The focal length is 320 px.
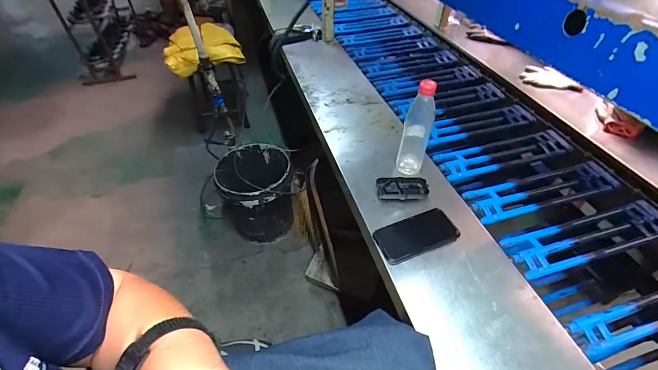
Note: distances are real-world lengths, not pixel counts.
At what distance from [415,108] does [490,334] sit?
0.437 m

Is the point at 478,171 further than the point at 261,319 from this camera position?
No

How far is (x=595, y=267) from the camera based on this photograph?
813mm

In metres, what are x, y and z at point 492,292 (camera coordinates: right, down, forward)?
(0.288, 0.190, 0.557)

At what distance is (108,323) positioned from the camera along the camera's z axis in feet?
0.953

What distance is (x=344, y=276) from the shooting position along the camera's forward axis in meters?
1.276

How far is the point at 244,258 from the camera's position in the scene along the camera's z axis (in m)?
1.421

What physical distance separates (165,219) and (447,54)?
1497mm

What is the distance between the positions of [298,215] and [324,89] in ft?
2.180

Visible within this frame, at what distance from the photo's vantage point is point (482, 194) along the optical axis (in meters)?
0.781

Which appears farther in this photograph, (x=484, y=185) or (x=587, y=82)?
(x=484, y=185)

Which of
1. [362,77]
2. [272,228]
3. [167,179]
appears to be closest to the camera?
[362,77]

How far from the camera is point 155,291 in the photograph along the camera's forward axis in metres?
0.331

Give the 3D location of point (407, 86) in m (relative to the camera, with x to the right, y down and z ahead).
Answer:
(0.289, -0.360, 1.158)

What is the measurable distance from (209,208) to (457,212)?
1.313 meters

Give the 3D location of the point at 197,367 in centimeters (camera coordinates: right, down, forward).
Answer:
(-9.7, 13.5, 23.4)

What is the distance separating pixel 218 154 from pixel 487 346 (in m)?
1.536

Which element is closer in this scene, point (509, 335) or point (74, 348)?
point (74, 348)

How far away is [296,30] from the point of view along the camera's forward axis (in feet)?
4.314

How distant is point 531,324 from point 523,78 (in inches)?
36.31

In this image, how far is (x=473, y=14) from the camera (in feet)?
1.817

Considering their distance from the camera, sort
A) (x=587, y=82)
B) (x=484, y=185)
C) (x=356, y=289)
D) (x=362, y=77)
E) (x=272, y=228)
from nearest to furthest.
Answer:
1. (x=587, y=82)
2. (x=484, y=185)
3. (x=362, y=77)
4. (x=356, y=289)
5. (x=272, y=228)

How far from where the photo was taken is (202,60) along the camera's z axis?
1.173m
